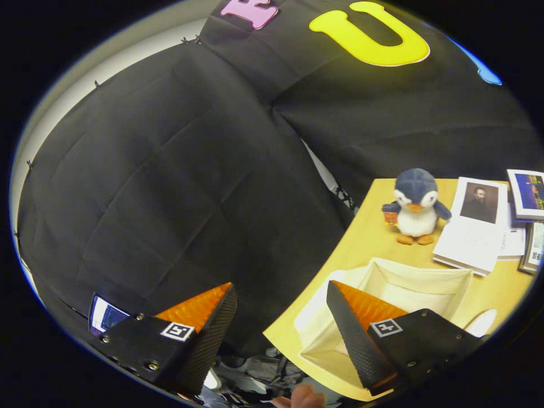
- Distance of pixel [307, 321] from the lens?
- approximately 44.2 centimeters
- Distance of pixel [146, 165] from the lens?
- approximately 62.1 centimeters
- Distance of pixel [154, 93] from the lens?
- approximately 57.0 centimeters
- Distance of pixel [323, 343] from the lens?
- approximately 24.1 centimeters
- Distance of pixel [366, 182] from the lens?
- approximately 85.7 centimeters
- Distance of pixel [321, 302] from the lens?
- approximately 47.0 centimeters
